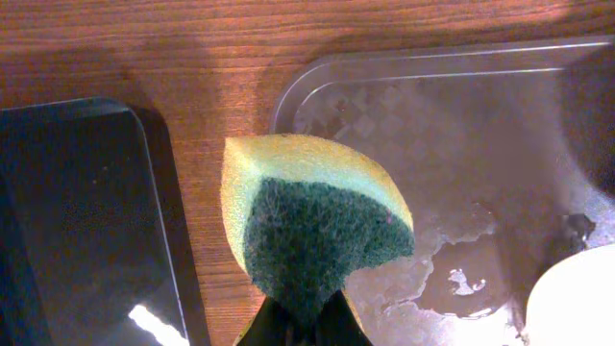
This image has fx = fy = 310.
- Find any tray floor and give the pixel.
= (452, 279)
- How far away does the yellow-green sponge sit from the point where this was shot? Use cm.
= 7.0
- Estimate the distance that separates the spot at pixel (132, 175) and the spot at pixel (153, 24). Use cm.
= 10.8
